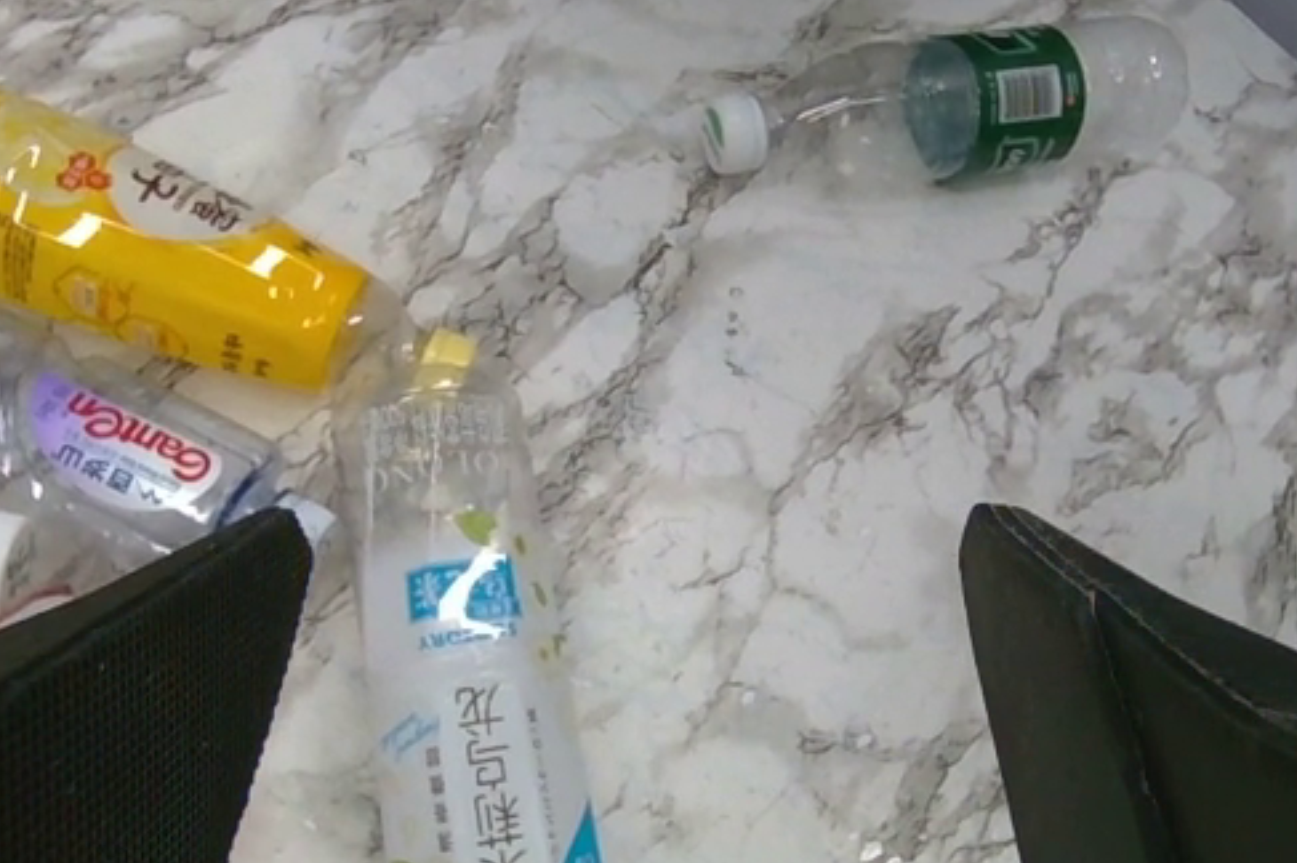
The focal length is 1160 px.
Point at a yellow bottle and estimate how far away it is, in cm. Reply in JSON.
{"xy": [81, 225], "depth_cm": 37.0}
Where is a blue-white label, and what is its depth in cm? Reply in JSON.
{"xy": [464, 696], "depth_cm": 33.4}
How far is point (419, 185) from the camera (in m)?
0.478
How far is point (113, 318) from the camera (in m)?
0.385
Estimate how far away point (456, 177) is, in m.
0.483
